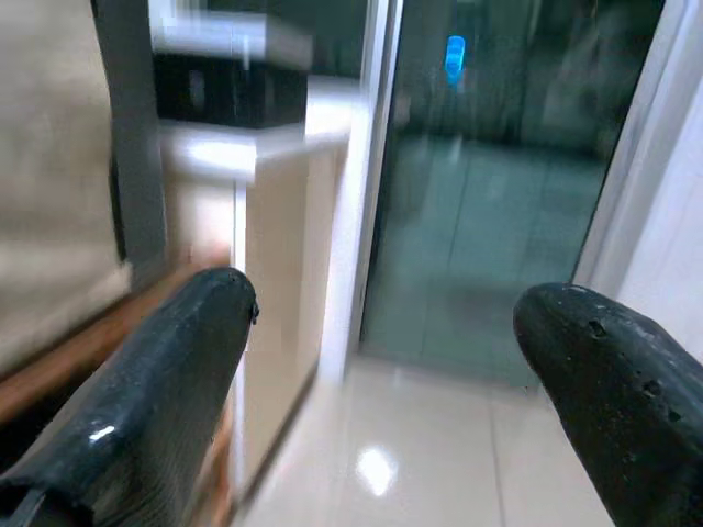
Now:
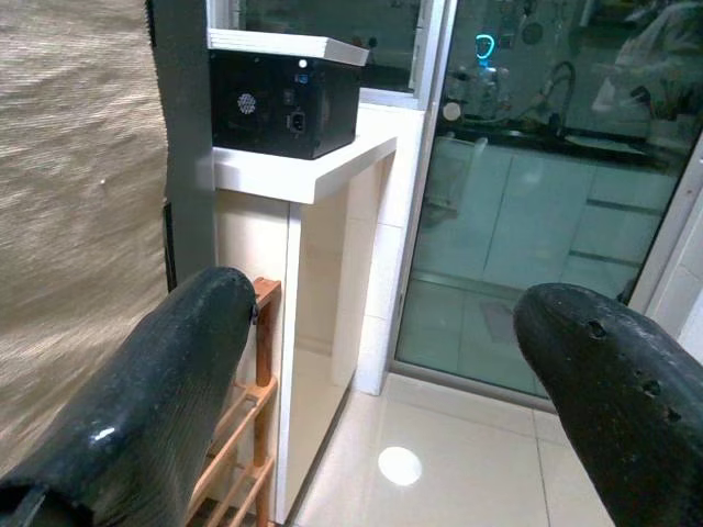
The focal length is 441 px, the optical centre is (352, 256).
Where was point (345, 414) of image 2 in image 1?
[307, 400]
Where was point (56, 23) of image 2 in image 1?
out of view
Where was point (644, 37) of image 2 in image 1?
[582, 55]
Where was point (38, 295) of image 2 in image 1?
out of view
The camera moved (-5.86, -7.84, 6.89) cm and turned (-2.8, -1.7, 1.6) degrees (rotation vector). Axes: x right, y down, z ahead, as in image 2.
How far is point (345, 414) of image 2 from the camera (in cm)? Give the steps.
Match in image 1: (307, 400)
Lens distortion: small
Corrected for the turn = (307, 400) rotated by (2.8, 1.7, -1.6) degrees = (324, 377)
Shift in y = 377 - 414 = -37 px
Pixels from centre = 377 - 256 = 121 px
Depth = (focal length × move down - pixels from centre × move ahead) / shift = (441 × (-7.84) - 121 × 6.89) / (-37) = (-3457.44 - 833.69) / (-37) = -4291.13 / (-37) = 116.0 cm
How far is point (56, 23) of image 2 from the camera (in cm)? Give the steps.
Match in image 1: out of view, so can't triangulate
Depth ≈ 25.4 cm
